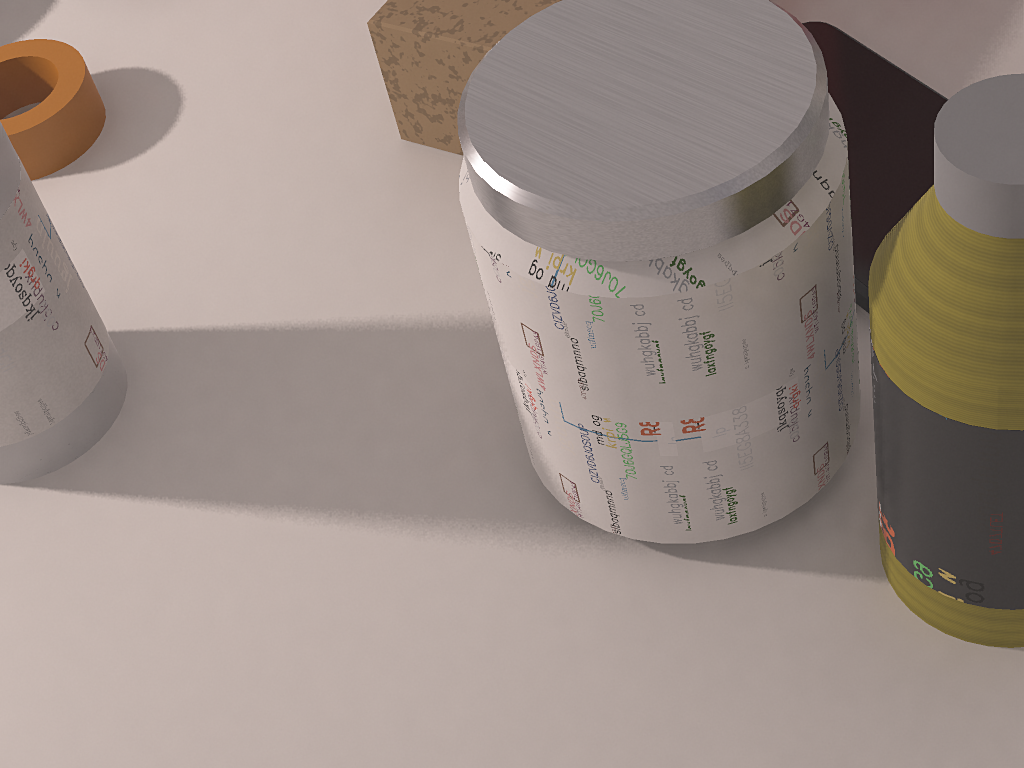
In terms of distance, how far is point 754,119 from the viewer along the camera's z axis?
0.35 meters

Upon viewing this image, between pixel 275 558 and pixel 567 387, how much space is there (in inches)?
3.99

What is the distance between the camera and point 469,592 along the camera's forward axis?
1.397ft

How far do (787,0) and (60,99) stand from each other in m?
0.23

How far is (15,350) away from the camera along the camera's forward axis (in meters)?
0.45

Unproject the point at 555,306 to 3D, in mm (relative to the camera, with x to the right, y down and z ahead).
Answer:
(9, -16, 366)

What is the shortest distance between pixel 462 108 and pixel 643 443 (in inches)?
3.28

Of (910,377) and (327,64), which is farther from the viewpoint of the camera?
(327,64)

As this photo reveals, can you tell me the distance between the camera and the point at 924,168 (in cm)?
48.3

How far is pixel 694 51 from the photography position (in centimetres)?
37.2

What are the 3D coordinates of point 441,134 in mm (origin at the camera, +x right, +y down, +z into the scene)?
(-21, -75, 531)

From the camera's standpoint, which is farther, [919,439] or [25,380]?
[25,380]

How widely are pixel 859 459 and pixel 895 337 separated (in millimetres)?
98

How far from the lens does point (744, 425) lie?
38.8cm

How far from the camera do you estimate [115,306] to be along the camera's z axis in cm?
51.7

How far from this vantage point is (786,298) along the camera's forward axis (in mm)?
367

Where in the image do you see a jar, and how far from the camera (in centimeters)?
[667, 259], 35.4 centimeters

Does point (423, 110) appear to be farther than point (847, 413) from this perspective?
Yes
